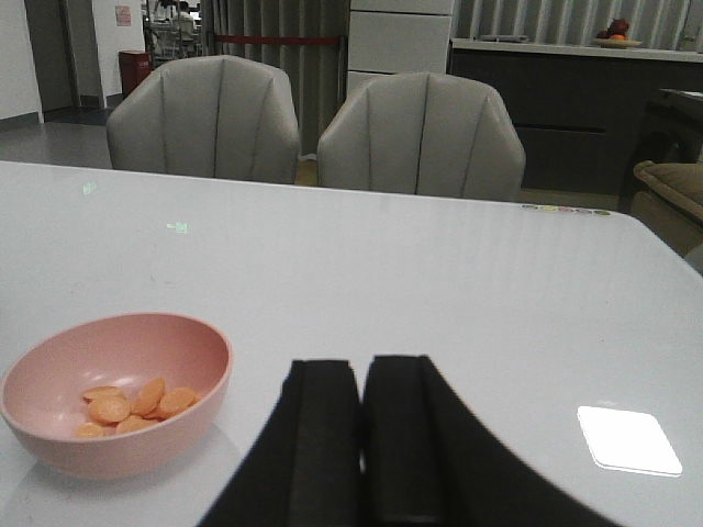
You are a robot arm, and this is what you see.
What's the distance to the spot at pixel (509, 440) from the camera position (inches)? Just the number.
14.9
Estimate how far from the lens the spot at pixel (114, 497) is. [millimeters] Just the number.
318
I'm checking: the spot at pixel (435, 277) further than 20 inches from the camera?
Yes
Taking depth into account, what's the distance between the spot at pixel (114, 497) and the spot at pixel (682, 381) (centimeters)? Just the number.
43.6
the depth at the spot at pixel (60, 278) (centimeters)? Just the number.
57.0
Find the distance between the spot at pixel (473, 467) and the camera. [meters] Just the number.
0.077
